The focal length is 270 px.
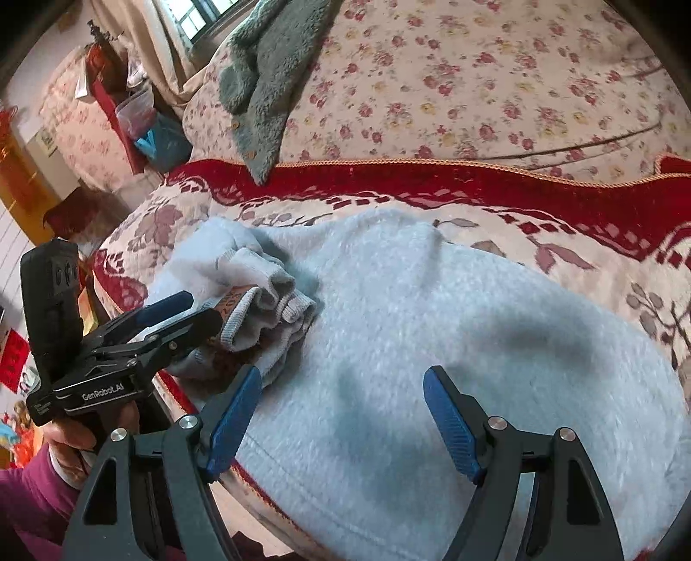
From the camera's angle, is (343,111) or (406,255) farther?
(343,111)

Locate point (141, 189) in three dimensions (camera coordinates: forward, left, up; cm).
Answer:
(114.9, 118.3, 63.7)

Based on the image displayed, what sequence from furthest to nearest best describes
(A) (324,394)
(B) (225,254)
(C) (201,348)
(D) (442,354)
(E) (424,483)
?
(B) (225,254) → (C) (201,348) → (A) (324,394) → (D) (442,354) → (E) (424,483)

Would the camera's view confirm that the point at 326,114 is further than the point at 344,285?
Yes

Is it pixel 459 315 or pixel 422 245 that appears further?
pixel 422 245

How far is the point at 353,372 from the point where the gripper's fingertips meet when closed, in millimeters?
32

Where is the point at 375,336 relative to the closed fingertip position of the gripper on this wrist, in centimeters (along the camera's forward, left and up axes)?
(3.6, -2.0, 1.2)

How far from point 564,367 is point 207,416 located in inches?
7.27

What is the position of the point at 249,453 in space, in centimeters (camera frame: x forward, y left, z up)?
(15.2, 6.3, -10.8)

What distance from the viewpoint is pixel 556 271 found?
0.195 metres

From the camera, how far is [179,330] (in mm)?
138

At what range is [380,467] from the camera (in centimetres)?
11.9

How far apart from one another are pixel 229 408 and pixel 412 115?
1.550 feet

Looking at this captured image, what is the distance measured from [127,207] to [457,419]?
1.838 meters

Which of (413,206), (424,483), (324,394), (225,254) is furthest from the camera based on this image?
(413,206)

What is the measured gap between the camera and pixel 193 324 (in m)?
0.143

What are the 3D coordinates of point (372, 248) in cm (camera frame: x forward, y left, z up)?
(20.8, -2.5, 3.8)

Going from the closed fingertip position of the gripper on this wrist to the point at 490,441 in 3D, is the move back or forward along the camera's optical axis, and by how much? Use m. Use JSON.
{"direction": "back", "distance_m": 0.065}

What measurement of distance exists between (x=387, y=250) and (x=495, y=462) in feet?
0.554

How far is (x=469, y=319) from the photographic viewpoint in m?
0.145

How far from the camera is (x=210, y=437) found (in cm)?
6.6

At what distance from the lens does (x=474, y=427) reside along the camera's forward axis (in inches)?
2.75

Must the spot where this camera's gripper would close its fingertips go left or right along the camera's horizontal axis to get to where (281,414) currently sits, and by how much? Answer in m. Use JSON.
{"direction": "left", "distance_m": 0.043}

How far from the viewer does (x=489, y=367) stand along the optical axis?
0.130m

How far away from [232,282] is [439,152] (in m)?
0.372

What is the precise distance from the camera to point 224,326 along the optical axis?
169 millimetres

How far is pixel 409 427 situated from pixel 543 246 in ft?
0.789
